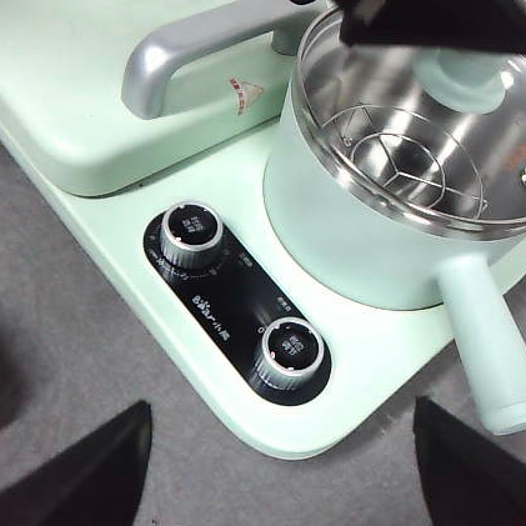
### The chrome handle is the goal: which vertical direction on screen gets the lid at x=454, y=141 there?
up

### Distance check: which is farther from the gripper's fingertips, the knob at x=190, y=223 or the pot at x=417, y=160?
pot

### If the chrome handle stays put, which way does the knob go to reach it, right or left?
right

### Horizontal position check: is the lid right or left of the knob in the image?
right

